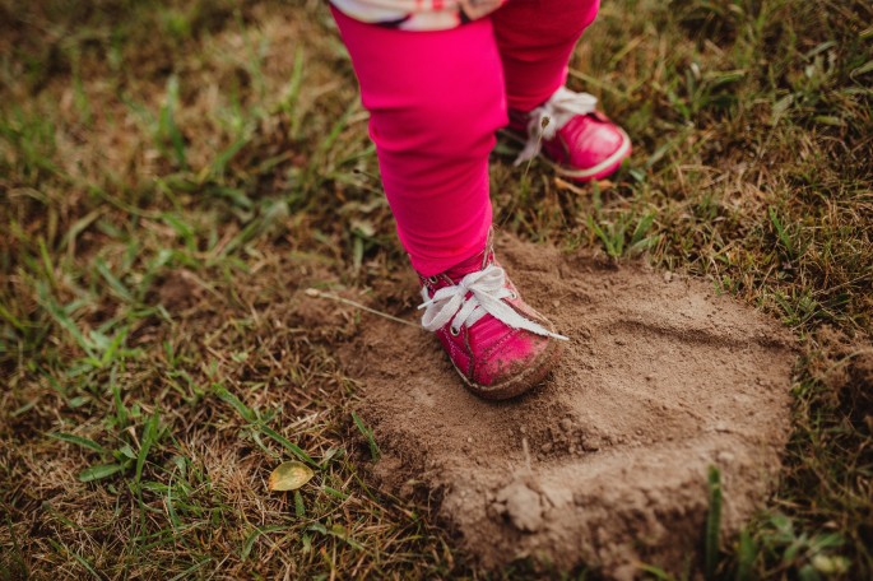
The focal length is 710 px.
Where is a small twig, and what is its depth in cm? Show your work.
Pixel: (357, 306)
Opposite edges: (306, 289), (421, 328)
Size in pixels = √((421 - 306)² + (328 - 289)²) = 121 px
Real size ≈ 8.4 cm
Depth = focal length × real size / size in pixels = 710 × 8.4 / 121 = 49.3 cm
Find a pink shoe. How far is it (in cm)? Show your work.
Pixel: (488, 328)
Opposite edges: (444, 273), (534, 385)
Size in pixels = √((534 - 444)² + (385 - 273)²) = 144 px
Real size ≈ 8.5 cm
Depth = focal length × real size / size in pixels = 710 × 8.5 / 144 = 41.9 cm
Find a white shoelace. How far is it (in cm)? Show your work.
Pixel: (476, 303)
Opposite edges: (422, 297), (567, 338)
Size in pixels = √((567 - 422)² + (338 - 297)²) = 151 px
Real size ≈ 9.0 cm
Depth = focal length × real size / size in pixels = 710 × 9.0 / 151 = 42.3 cm
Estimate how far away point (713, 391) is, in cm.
39.8
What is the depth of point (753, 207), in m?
0.47
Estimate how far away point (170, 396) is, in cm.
49.1
